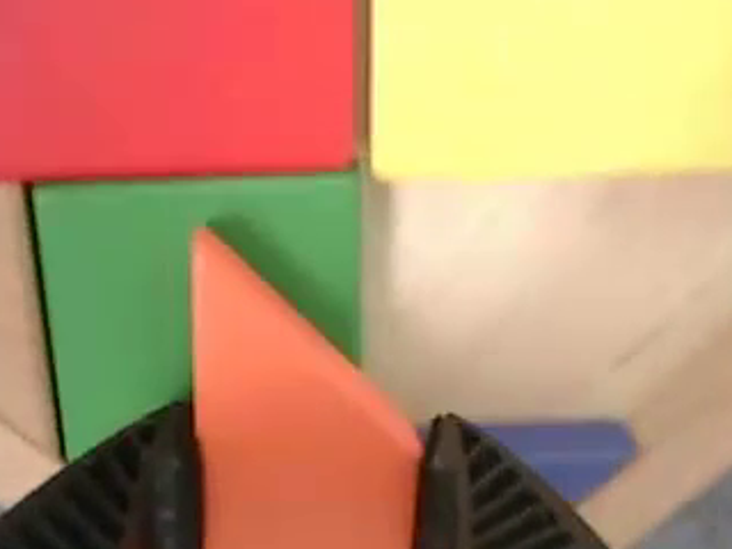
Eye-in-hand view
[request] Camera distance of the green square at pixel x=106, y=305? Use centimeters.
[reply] 12.1
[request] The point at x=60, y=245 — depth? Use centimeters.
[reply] 11.7
